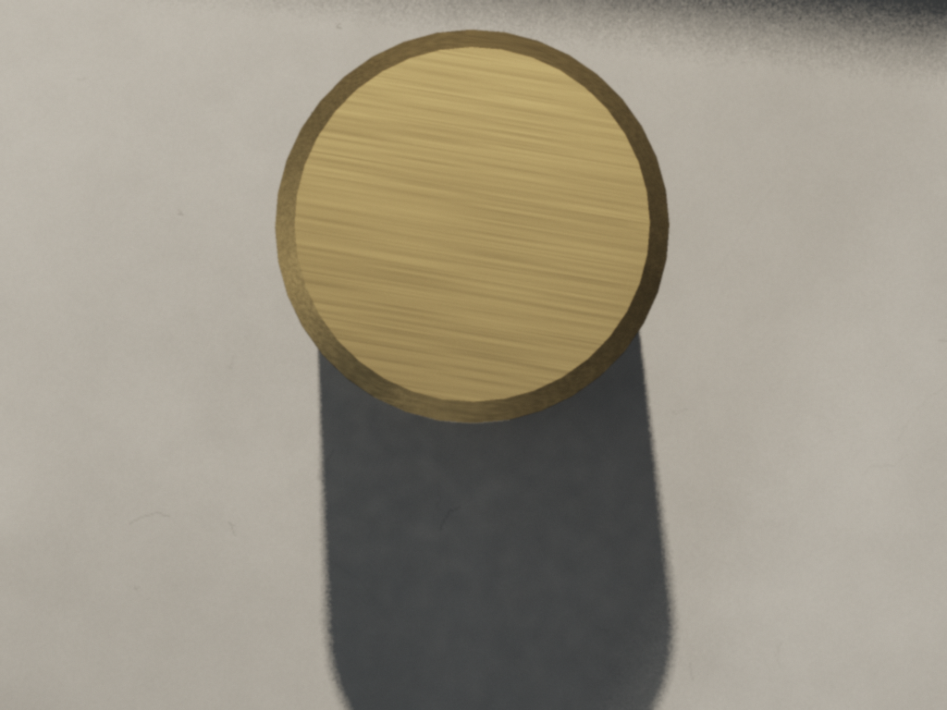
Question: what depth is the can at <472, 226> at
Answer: 41.4 cm

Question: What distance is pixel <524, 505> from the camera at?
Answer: 52.2 cm

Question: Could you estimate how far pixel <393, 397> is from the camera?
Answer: 41.5 cm

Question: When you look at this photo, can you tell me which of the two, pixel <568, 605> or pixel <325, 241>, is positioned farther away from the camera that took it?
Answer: pixel <568, 605>

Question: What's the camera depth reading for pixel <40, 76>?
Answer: 52.5 cm

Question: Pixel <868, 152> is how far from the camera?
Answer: 52.4 cm

